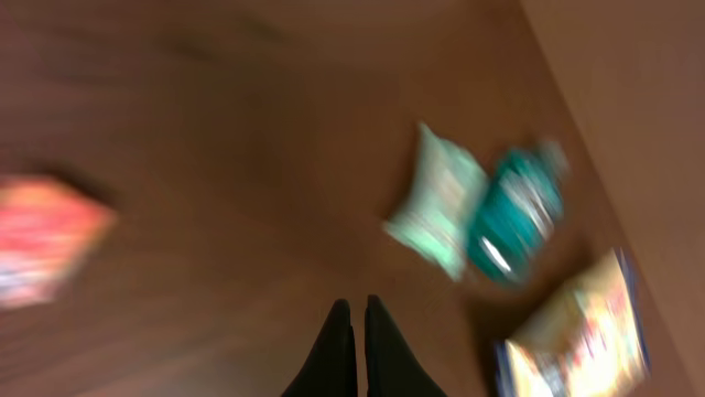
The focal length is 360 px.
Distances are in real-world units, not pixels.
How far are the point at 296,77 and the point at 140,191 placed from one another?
0.579 ft

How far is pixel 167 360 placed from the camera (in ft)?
0.873

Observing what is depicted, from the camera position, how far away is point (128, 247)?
0.272 meters

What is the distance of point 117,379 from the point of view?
253 mm

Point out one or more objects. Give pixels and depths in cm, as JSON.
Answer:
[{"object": "pale green packet", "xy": [442, 215], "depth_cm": 34.2}, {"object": "yellow-and-blue packet", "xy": [578, 330], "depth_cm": 35.8}]

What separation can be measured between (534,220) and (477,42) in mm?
241

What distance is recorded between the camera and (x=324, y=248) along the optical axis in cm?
32.8

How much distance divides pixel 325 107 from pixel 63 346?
0.934 ft

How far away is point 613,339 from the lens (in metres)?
0.381

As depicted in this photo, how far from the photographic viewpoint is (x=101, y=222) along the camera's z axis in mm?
269

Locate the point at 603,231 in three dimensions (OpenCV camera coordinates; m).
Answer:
(0.338, 0.045, 0.471)

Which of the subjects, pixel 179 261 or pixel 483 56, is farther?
pixel 483 56

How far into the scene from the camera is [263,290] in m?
0.302

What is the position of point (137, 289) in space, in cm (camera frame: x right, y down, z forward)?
(-16.1, 7.0, 26.9)

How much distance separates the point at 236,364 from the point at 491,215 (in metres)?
0.276

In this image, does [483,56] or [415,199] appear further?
[483,56]

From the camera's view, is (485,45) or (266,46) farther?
(485,45)

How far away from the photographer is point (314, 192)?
33.6cm
